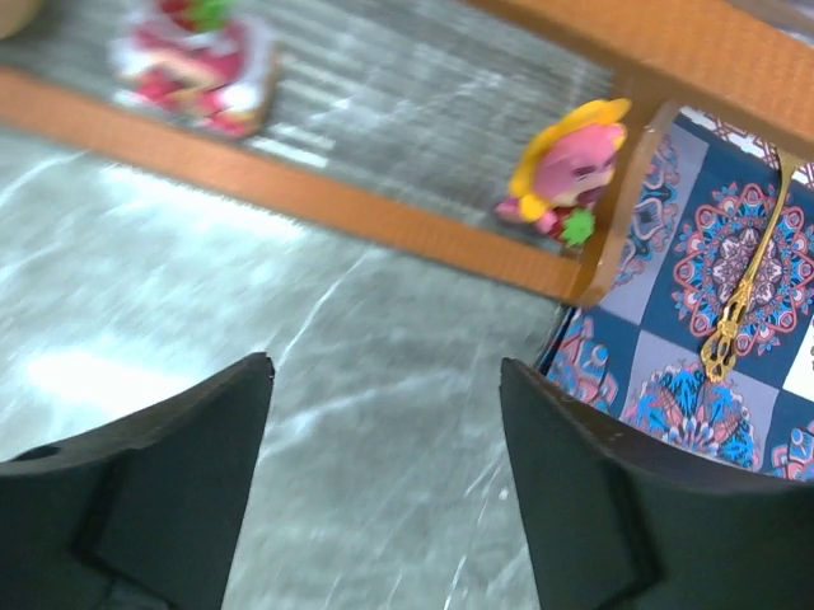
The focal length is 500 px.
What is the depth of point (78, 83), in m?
0.219
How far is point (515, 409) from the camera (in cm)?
13.0
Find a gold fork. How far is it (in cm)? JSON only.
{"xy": [719, 352], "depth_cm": 29.9}
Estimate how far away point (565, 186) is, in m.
0.201
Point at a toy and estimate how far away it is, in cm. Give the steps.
Pixel: (566, 165)
Endpoints: (539, 231), (591, 102)
Span in pixels = √((591 - 539)² + (231 - 102)²) = 139 px
True span ≈ 5.9 cm
Distance = focal length × true span / span in pixels = 500 × 5.9 / 139 = 21.2 cm
